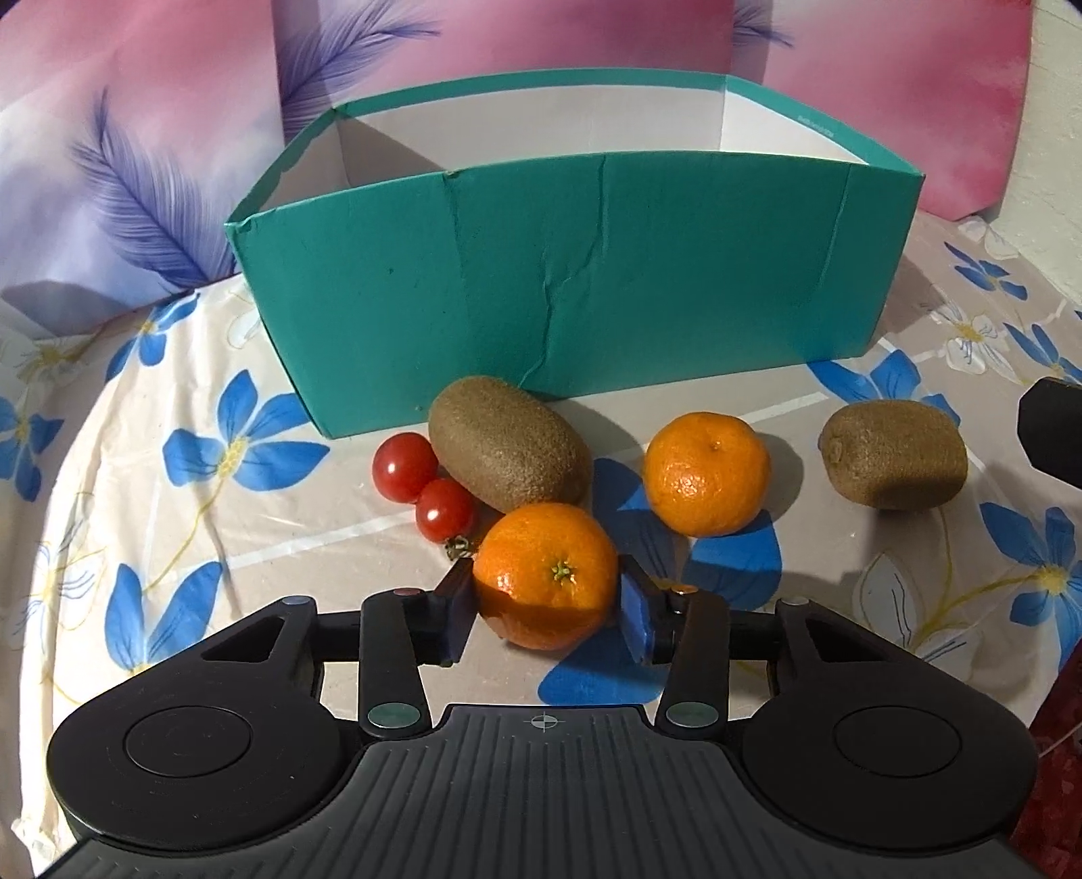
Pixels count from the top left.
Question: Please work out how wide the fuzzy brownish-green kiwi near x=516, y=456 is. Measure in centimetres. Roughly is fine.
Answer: 4 cm.

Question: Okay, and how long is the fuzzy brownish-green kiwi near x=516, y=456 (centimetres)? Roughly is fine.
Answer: 6 cm.

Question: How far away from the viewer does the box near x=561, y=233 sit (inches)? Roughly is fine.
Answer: 6 in.

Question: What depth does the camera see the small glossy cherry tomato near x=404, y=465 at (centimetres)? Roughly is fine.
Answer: 18 cm.

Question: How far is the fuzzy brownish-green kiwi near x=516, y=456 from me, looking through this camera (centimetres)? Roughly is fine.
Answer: 16 cm.

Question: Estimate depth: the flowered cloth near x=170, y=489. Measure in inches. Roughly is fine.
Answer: 8 in.

